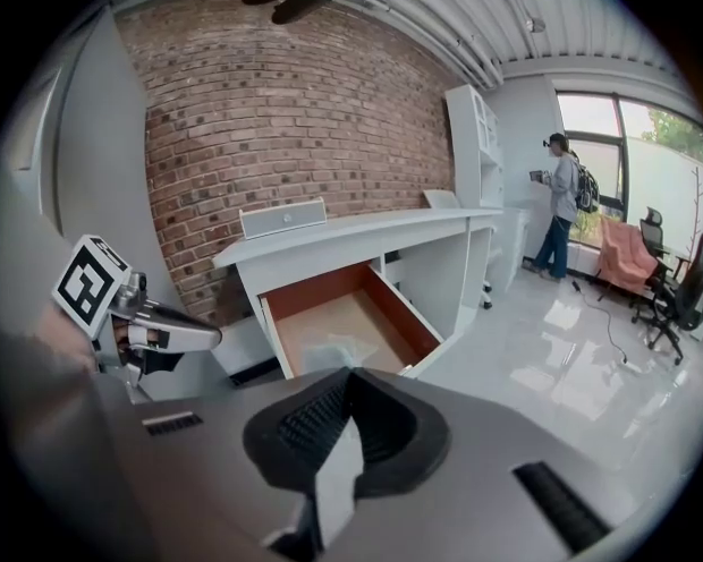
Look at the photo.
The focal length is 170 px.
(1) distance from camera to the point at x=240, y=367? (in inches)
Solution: about 33.3in
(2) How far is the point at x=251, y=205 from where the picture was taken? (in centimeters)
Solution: about 67.2cm
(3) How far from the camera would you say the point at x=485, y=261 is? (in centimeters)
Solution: about 87.7cm
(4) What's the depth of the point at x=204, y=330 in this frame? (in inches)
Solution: about 6.4in
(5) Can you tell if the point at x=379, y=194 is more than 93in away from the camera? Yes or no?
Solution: no
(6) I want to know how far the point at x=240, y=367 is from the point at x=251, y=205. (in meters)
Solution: about 0.893m
